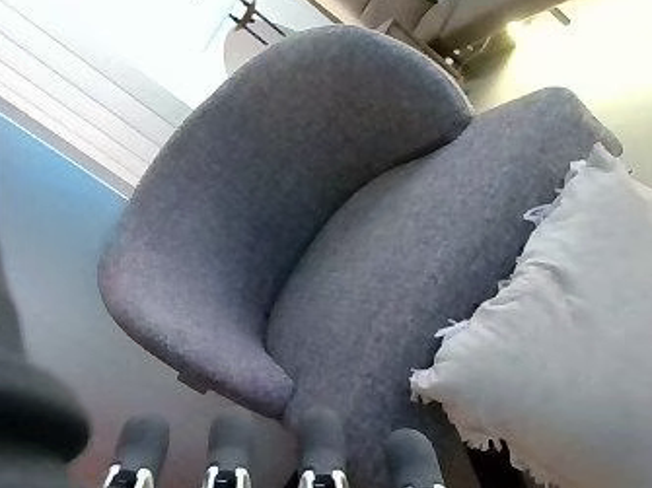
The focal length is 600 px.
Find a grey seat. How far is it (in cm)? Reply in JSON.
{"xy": [329, 210], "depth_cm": 128.7}
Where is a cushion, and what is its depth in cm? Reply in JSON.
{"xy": [645, 360], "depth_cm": 66.3}
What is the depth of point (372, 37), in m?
1.033
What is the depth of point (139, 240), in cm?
120.5
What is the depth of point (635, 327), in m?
0.668
